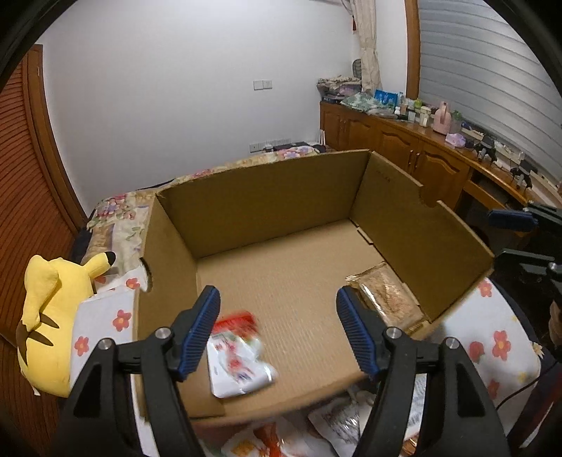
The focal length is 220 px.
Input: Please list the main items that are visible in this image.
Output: The image shows an open cardboard box, several packets, a yellow plush toy, wooden cabinets, a floral cloth and black gripper fingers.
Input: Checking: how far is the open cardboard box at (267, 197) from my camera right now? No need to be exact.
Output: 283mm.
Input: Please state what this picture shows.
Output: The picture shows an open cardboard box holding two packets, set on a floral-patterned cloth in a room, with black gripper parts in the foreground.
Input: Is the spot at (433, 196) in excess of 630mm from the lens? Return a boolean.
Output: True
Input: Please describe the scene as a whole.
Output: An open cardboard box with packets inside stands on a white cloth with a floral pattern, and more packets lie in front of it. A yellow plush toy is on the left, and wooden cabinets with assorted items on top run along the right side of the room. Black gripper fingers extend into the view from the bottom.
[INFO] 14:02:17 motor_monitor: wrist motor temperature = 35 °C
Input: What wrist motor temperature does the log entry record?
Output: The log entry records a wrist motor temperature of 35 °C.
